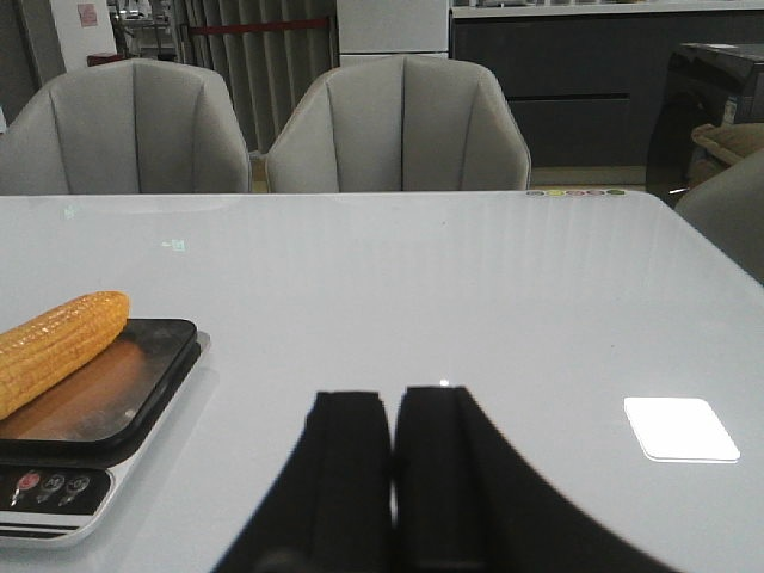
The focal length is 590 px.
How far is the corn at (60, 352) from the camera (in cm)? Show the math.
Real size ≈ 4.4 cm
Edge pixels: (37, 317), (73, 372)
Apparent size = sqrt((73 - 37)^2 + (372 - 317)^2) = 66 px
Distance = focal length * real size / apparent size = 590 * 4.4 / 66 = 39.3 cm
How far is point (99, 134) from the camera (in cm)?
122.2
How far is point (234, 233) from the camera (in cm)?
75.9
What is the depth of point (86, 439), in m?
0.34
